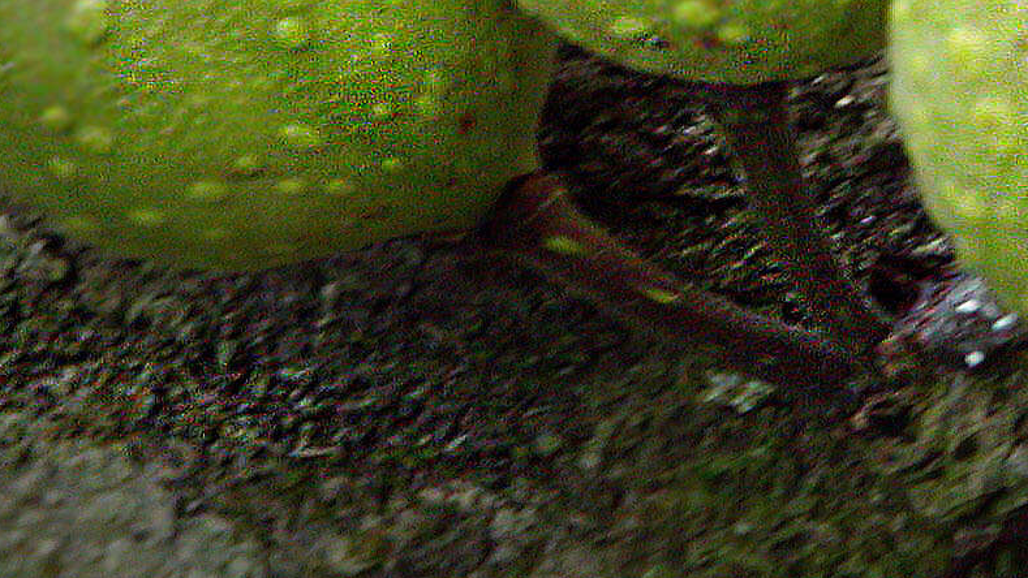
- How long is the reddish brown stem at <656, 293> at its longest point (inches)? Answer in a sentence.
- It's 1.0 inches long.
- How far off is the reddish brown stem at <656, 293> from whoever took this picture (inches)? Tell me briefly.
- Maybe 7.0 inches.
